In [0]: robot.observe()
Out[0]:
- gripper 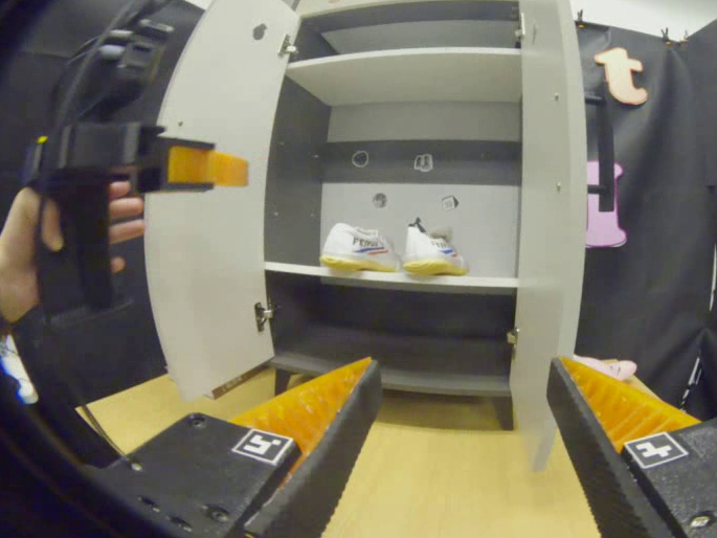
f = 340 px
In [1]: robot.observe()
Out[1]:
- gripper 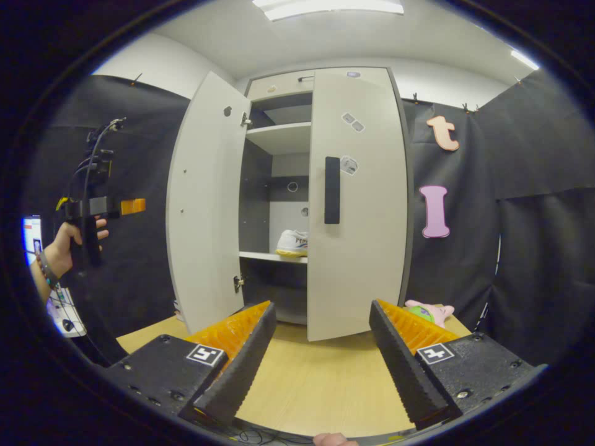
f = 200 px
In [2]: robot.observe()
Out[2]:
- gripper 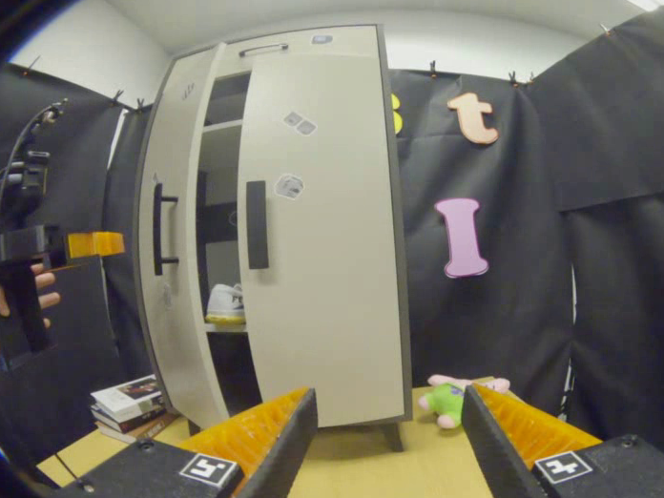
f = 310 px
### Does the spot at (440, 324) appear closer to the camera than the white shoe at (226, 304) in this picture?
Nope.

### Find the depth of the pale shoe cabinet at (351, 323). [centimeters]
47.5 centimetres.

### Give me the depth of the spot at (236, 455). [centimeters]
8.1 centimetres.

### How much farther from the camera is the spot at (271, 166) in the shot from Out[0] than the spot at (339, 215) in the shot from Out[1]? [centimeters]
20.6 centimetres.

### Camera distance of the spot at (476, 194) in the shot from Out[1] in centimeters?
77.6 centimetres.

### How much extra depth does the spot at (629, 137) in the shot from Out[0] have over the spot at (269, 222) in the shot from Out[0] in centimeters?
10.6 centimetres.

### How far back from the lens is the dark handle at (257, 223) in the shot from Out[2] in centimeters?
44.7 centimetres.

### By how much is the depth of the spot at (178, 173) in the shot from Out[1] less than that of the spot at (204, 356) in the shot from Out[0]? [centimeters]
10.6 centimetres.

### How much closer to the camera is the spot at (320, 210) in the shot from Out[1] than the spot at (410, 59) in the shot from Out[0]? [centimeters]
9.8 centimetres.

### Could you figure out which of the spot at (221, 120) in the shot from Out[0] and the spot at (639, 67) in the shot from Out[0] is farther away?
The spot at (639, 67) in the shot from Out[0].

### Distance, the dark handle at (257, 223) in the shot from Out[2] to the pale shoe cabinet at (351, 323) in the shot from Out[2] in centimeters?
23.0 centimetres.

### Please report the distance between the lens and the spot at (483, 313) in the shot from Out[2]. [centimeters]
99.2 centimetres.

